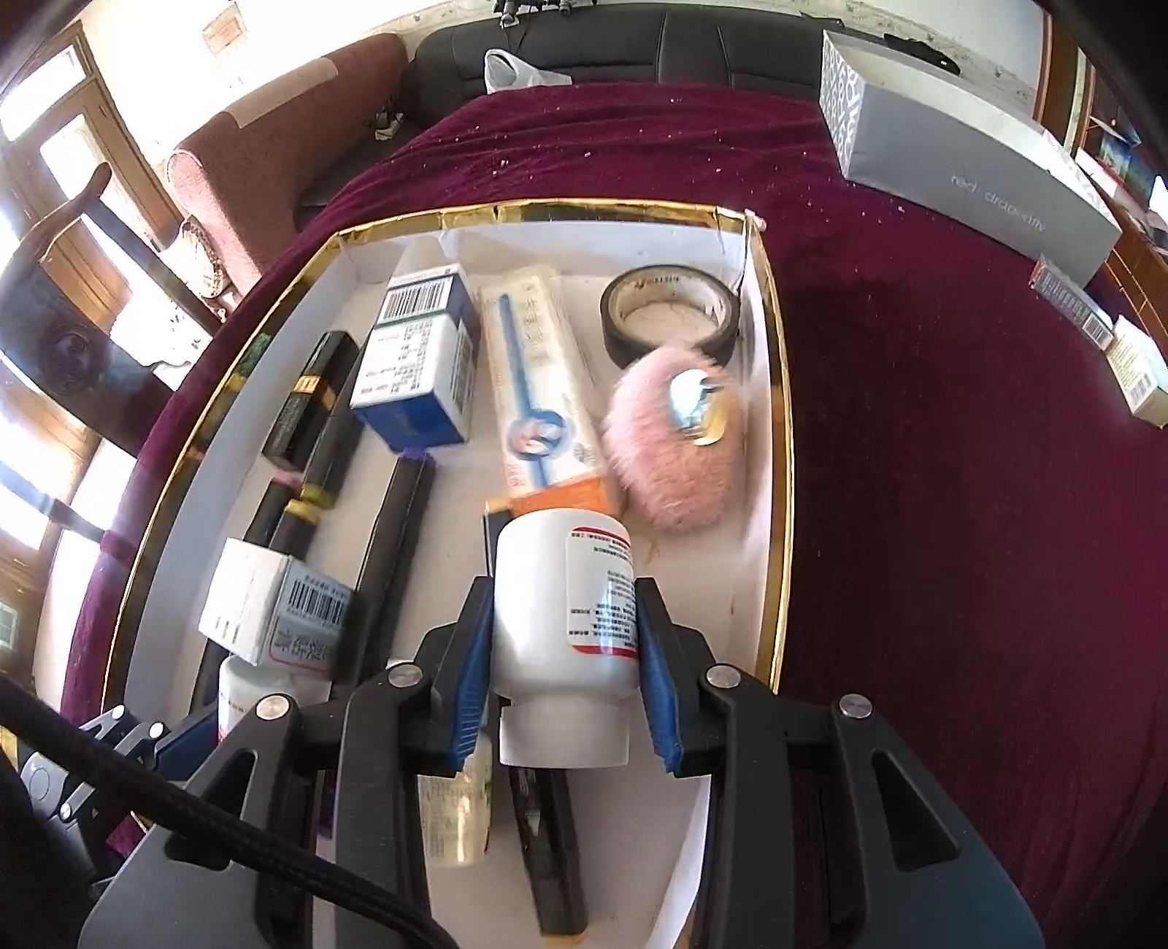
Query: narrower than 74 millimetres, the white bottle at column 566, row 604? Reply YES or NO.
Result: YES
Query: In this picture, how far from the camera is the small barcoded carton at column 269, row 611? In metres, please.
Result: The small barcoded carton at column 269, row 611 sits about 0.102 metres away.
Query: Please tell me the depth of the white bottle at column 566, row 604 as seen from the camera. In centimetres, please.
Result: The white bottle at column 566, row 604 sits about 9.5 centimetres away.
